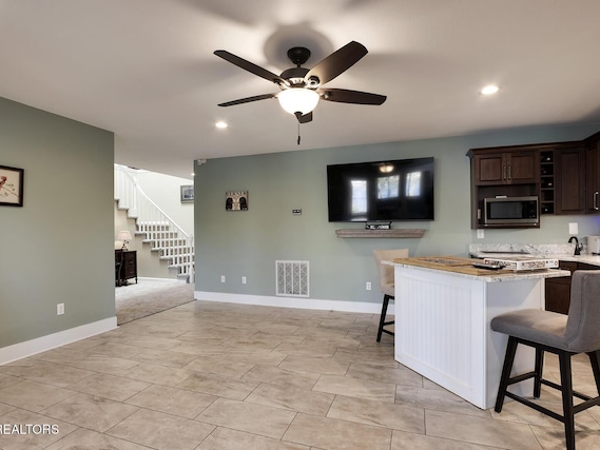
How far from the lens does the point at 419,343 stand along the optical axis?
280cm

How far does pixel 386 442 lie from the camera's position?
1906 mm

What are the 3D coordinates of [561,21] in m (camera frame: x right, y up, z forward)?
(1.57, 1.22, 1.95)

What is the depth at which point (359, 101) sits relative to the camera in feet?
8.00

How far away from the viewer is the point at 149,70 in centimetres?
253

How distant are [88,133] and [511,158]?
514cm

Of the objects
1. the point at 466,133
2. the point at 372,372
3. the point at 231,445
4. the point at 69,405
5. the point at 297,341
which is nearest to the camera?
the point at 231,445

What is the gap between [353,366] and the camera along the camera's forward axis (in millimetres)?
2952

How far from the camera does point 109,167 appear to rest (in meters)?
4.17

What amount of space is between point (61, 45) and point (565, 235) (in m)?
5.43

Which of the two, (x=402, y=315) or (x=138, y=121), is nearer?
(x=402, y=315)

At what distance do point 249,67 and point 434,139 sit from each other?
3.37 meters

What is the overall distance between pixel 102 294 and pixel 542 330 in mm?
4445

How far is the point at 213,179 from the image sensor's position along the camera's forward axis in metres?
5.72

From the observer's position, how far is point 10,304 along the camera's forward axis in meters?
3.13

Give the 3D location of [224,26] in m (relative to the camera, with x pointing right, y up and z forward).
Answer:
(-0.47, 1.22, 2.01)

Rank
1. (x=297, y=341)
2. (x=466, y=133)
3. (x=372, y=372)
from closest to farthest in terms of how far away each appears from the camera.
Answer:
(x=372, y=372) → (x=297, y=341) → (x=466, y=133)

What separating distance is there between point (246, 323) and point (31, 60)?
3430 mm

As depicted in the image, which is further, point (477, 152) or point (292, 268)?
point (292, 268)

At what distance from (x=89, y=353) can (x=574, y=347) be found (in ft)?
13.2

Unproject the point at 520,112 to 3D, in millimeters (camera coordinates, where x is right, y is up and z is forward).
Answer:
(2363, 1209, 3492)

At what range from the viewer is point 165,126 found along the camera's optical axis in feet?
12.8

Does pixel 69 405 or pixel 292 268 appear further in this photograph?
pixel 292 268
